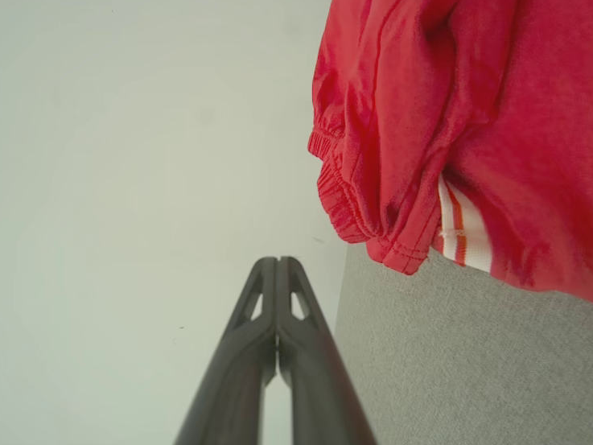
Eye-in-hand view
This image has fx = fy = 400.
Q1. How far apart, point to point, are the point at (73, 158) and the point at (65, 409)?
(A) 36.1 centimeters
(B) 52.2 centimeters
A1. B

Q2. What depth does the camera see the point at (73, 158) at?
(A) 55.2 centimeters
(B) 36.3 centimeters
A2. A

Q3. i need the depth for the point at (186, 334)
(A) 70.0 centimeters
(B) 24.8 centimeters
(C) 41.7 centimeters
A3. A

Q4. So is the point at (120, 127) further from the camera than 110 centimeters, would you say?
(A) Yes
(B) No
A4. B

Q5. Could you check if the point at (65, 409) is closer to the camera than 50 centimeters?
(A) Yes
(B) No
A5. B

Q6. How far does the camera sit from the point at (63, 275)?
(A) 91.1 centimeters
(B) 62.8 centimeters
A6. B

